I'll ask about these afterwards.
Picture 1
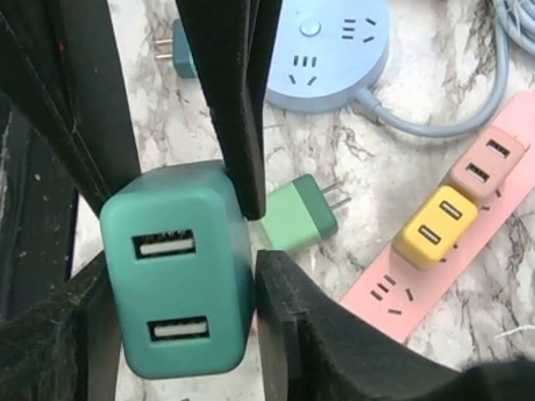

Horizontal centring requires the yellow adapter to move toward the left.
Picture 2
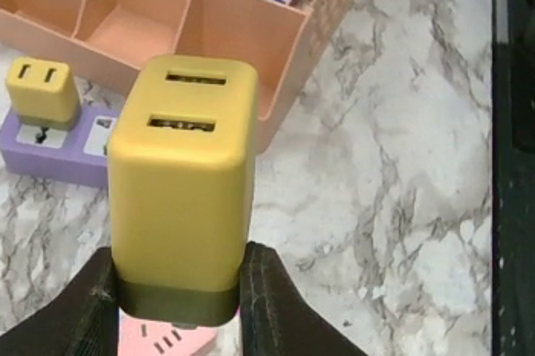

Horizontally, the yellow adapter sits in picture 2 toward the left.
